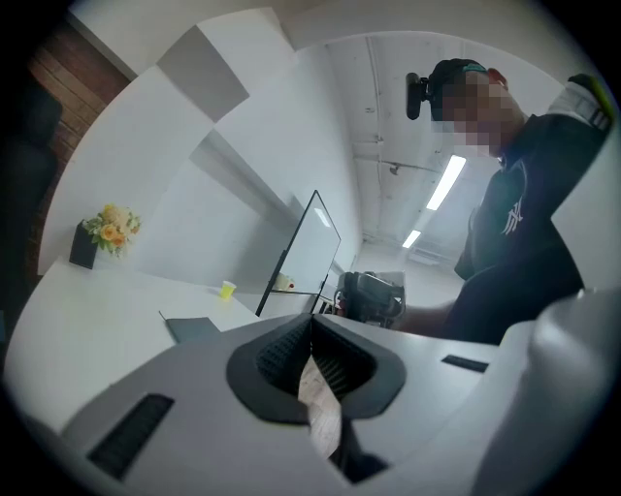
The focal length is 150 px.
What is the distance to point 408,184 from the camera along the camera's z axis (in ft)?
7.95

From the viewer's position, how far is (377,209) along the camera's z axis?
3.51 m

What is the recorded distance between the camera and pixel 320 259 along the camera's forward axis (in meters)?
1.71

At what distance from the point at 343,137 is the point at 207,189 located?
185.3 cm

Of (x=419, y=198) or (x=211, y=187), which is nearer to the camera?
(x=211, y=187)

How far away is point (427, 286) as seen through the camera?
415.9cm

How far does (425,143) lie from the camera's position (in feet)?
4.71

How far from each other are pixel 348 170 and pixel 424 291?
4.80m

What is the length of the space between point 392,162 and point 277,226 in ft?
6.51

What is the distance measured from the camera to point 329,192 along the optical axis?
1787mm

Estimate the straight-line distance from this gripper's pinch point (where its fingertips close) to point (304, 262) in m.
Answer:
1.25

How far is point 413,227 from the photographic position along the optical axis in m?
3.56

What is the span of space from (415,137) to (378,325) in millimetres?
2390

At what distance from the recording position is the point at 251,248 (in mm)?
1145

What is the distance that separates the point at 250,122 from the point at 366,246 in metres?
5.63

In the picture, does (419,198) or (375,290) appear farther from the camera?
(419,198)

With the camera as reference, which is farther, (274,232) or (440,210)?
(440,210)

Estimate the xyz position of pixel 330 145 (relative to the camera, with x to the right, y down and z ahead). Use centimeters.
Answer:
(23.5, -113.1, 146.9)

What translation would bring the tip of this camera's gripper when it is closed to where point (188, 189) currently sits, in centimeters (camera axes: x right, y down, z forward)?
(-64.8, -34.6, 50.4)

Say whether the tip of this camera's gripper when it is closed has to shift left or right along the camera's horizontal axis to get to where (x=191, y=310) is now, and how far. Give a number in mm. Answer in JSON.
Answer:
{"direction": "left", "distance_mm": 433}

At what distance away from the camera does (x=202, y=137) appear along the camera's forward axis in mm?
453

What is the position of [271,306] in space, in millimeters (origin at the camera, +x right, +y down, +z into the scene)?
(-460, 743, 1629)

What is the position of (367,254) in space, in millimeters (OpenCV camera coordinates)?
(2249, 384, 5474)

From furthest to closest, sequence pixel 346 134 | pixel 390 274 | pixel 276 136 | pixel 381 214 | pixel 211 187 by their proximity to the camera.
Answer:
1. pixel 381 214
2. pixel 346 134
3. pixel 276 136
4. pixel 211 187
5. pixel 390 274

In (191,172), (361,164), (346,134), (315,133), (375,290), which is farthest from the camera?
(361,164)

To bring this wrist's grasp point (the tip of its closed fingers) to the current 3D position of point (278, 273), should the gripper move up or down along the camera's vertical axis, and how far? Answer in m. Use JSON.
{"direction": "down", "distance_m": 0.160}

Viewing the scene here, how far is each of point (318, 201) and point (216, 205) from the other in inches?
31.95
